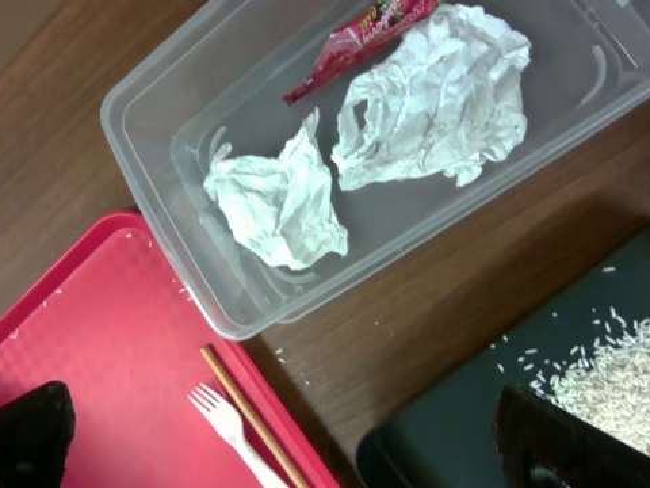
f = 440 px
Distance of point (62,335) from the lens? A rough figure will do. Approx. 40 cm
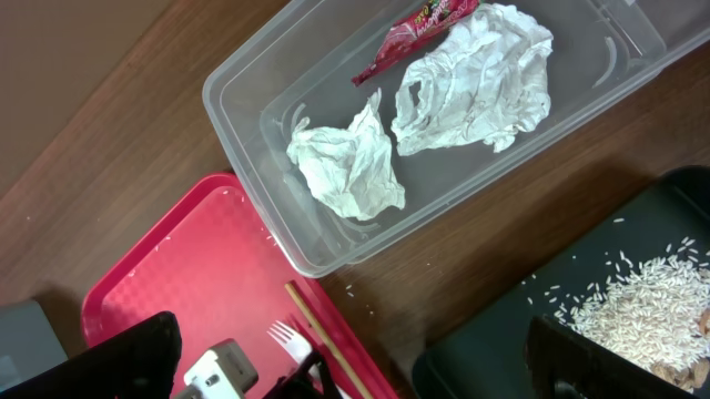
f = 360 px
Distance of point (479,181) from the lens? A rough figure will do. Approx. 31 cm
